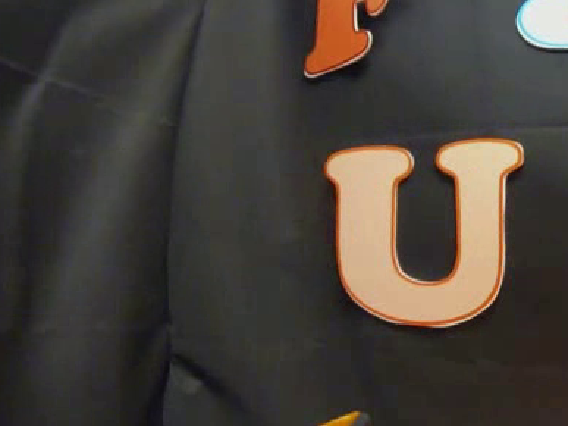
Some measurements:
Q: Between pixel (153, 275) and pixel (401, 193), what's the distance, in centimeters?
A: 45.7 centimeters or so.
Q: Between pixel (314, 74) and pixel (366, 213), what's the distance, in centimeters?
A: 31.8 centimeters or so.
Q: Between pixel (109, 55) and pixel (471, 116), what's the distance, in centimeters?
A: 66.3 centimeters or so.
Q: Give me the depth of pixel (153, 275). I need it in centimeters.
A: Close to 80.4 centimeters.
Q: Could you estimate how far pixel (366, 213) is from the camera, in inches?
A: 29.9 inches.
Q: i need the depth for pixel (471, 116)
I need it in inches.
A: 27.1 inches from the camera.
